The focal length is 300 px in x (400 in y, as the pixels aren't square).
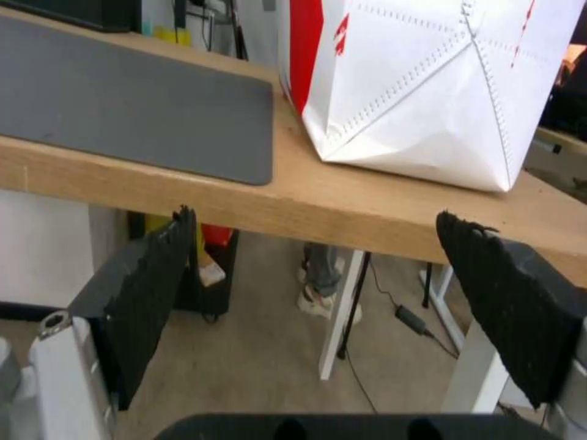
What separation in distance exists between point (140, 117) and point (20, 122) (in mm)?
77

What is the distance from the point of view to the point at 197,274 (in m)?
1.165

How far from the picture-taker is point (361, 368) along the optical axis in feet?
3.712

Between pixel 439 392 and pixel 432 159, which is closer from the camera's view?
pixel 432 159

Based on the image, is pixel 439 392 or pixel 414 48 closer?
pixel 414 48

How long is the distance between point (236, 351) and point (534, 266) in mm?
1082

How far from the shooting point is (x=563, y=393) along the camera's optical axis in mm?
76

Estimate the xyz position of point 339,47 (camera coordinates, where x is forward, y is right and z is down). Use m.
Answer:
(0.234, 0.036, -0.101)

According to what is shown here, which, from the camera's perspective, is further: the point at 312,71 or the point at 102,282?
the point at 312,71

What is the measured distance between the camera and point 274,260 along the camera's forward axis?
4.949ft

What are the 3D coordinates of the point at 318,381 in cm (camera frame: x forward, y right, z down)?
(106.2, 8.7, 44.3)

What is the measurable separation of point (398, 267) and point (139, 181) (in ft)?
5.602

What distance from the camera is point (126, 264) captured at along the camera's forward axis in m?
0.086

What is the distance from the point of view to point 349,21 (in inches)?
8.97

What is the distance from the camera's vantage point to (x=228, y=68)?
58.0cm

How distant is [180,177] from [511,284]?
6.75 inches

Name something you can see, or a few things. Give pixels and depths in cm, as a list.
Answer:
- takeout bag (428,86): 23.9 cm

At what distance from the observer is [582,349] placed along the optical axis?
0.071 metres
